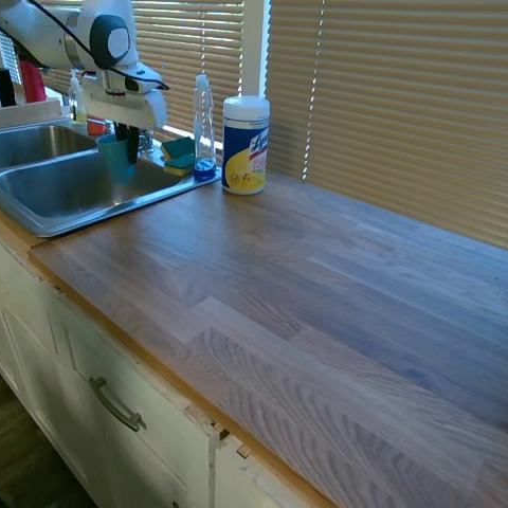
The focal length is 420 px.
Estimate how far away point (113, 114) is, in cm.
87.5
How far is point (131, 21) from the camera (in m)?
0.75
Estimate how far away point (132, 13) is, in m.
0.75
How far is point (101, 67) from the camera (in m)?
0.70
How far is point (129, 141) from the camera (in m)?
0.91
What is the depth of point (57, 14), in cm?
67.8
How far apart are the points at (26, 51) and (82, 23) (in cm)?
11.7
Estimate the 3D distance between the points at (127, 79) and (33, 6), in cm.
18.5
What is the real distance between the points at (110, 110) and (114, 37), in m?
0.20
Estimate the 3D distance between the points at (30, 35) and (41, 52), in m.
0.03
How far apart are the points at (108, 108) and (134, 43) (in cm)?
14.6
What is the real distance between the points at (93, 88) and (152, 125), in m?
0.16
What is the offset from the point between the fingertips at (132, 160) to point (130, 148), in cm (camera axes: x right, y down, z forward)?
0.2, -1.8, -3.4
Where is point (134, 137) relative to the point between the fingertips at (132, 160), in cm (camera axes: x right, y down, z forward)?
1.4, -3.9, -4.9
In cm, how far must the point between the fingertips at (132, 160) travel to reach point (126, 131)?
7.4
